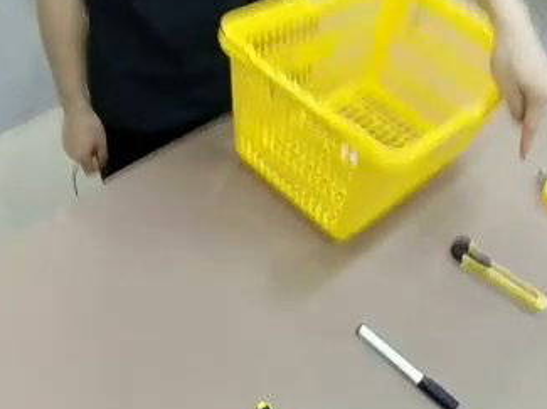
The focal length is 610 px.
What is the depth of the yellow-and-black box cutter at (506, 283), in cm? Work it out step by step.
Physical size: about 14.4 cm
Edge pixels: (453, 244), (544, 311)
Size in the image = sqrt((544 - 453)^2 + (311 - 244)^2) = 113 px
Distance from the camera = focal length * physical size / size in the image = 610 * 14.4 / 113 = 77.7 cm
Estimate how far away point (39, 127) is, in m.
1.886
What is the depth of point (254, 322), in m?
0.638
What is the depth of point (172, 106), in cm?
88.6
